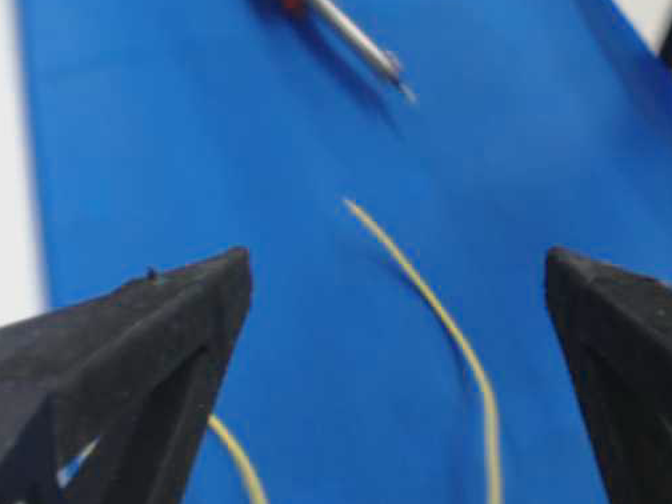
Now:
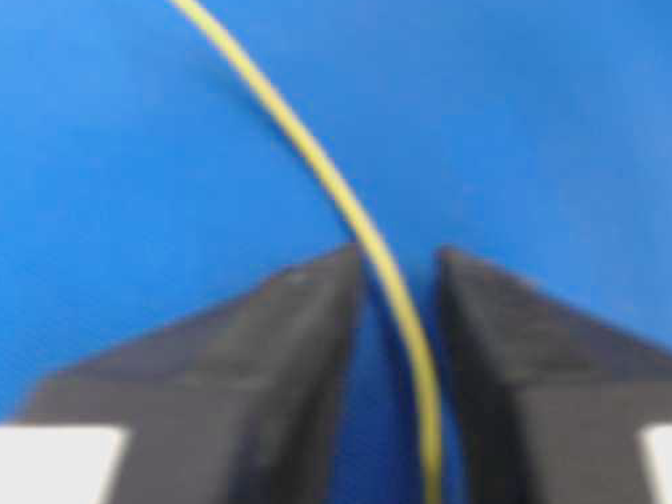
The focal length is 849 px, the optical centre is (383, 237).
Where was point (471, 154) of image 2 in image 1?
[512, 344]
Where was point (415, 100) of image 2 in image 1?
[485, 319]
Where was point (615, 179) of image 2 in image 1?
hidden
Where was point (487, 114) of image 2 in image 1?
[520, 326]
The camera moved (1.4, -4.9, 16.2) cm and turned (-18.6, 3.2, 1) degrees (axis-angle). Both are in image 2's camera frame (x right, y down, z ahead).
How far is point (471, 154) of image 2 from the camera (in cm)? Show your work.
In image 1: (512, 344)
Lens distortion: small
With the camera's turn undone = (512, 344) rotated by (18.6, -3.2, -1) degrees = (464, 64)
Disparity in y = 64 - 154 = -90 px
Pixels from centre = 64 - 237 = -173 px
Depth = (focal length · move down - pixels from centre · move ahead) / disparity = (849 · (-4.9) - (-173) · 16.2) / (-90) = (-4160.1 - (-2802.6)) / (-90) = -1357.5 / (-90) = 15.1 cm
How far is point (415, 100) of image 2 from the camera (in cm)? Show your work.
In image 1: (485, 319)
Lens distortion: small
With the camera's turn undone = (485, 319) rotated by (18.6, -3.2, -1) degrees = (437, 39)
Disparity in y = 39 - 100 = -61 px
Pixels from centre = 39 - 237 = -198 px
Depth = (focal length · move down - pixels from centre · move ahead) / disparity = (849 · (-4.9) - (-198) · 16.2) / (-61) = (-4160.1 - (-3207.6)) / (-61) = -952.5 / (-61) = 15.6 cm
